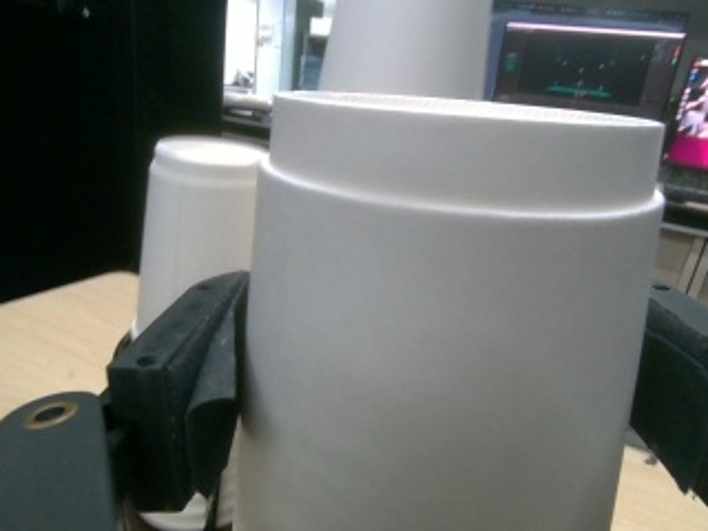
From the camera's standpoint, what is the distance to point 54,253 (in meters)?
1.44

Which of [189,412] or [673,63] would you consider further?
[673,63]

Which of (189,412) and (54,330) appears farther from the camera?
(54,330)

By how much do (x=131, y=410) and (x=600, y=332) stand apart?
0.202ft

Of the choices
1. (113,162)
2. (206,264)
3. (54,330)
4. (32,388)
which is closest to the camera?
(206,264)

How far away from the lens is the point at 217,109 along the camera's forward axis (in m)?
1.41

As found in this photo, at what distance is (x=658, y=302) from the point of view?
7.9 centimetres

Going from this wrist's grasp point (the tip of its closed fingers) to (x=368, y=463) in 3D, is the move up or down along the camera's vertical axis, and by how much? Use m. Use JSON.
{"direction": "down", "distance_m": 0.019}

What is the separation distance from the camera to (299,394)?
65mm

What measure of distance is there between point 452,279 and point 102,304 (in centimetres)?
62.6

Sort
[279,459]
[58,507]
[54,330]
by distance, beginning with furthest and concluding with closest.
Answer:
[54,330]
[279,459]
[58,507]

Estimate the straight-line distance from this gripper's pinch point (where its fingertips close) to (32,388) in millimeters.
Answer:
456

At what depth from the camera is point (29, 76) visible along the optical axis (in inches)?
50.22

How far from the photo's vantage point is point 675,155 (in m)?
1.62

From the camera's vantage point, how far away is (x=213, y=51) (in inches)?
53.96

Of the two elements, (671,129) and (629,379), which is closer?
(629,379)

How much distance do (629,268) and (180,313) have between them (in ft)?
0.22

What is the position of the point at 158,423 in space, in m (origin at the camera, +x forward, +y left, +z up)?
(0.064, 0.025, -0.021)

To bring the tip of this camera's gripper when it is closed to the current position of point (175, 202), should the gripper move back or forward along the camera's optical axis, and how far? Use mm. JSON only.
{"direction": "forward", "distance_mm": 134}

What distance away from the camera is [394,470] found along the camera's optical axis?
6.0cm

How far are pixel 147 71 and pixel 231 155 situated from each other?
1.33 metres

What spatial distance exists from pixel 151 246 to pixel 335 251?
0.746 feet

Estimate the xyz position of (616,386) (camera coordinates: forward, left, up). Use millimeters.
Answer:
(65, -37, -17)

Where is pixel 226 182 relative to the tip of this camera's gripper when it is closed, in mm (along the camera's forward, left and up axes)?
(130, 78, 48)

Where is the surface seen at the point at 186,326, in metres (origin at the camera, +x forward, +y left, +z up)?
(0.075, 0.025, -0.009)

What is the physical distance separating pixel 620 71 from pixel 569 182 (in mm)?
1976

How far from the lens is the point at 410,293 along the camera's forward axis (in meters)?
0.06
